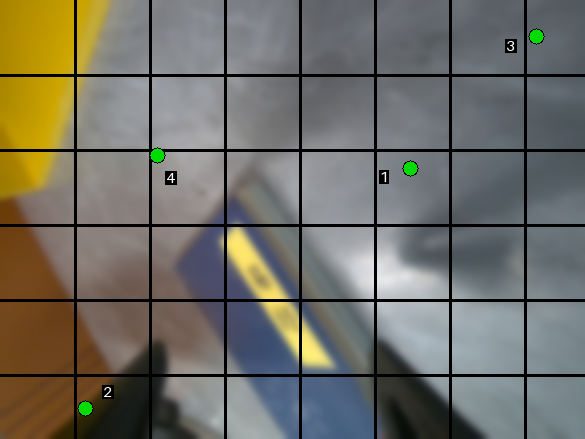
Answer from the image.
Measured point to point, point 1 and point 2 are 0.13 metres apart.
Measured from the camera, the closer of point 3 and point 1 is point 3.
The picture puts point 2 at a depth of 0.06 metres.
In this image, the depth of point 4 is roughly 0.18 metres.
